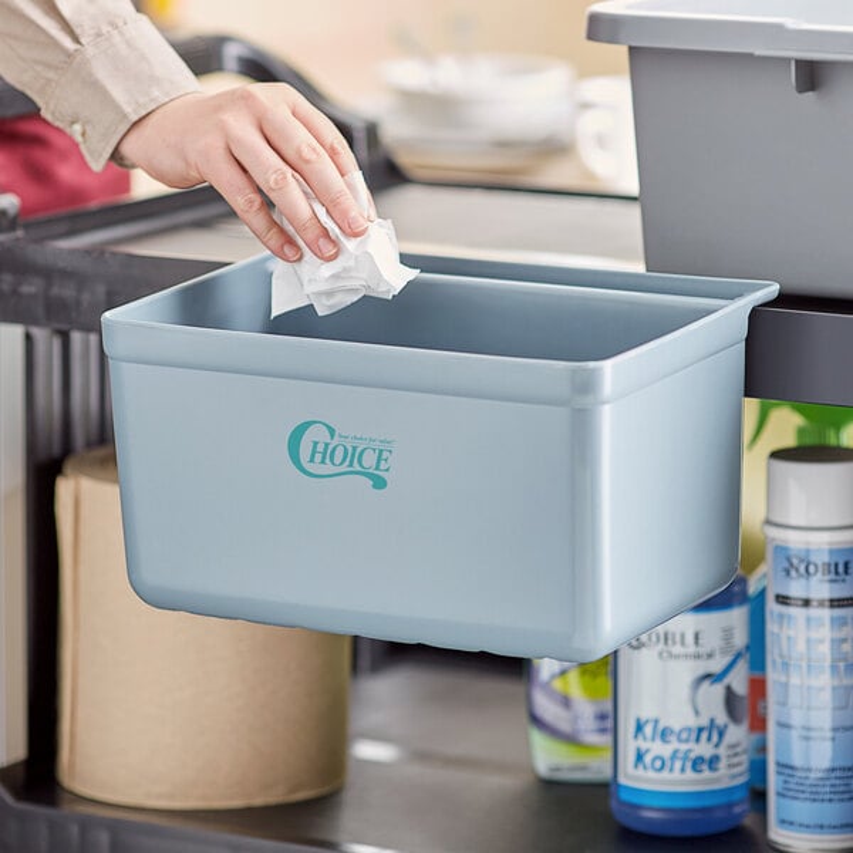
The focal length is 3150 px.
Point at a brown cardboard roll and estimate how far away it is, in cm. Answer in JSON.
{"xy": [181, 681], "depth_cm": 211.2}
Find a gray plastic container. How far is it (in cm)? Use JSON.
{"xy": [438, 451], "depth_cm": 175.2}
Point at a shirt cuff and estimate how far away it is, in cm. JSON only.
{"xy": [115, 87], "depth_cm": 194.1}
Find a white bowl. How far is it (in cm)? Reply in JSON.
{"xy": [482, 98], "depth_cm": 320.9}
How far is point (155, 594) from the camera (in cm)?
186.3
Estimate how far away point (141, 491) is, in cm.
184.7
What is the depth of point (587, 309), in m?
1.872
